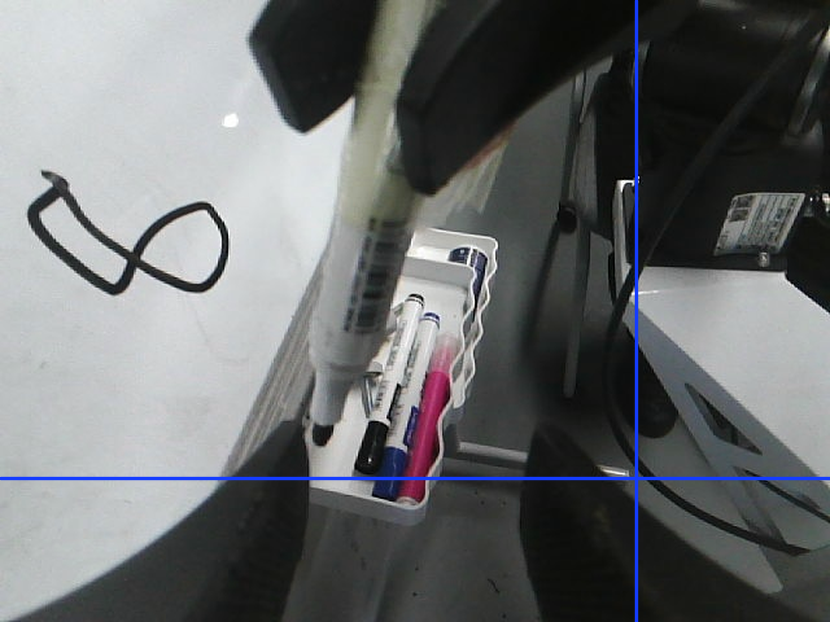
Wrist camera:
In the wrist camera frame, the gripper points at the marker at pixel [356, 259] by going up.
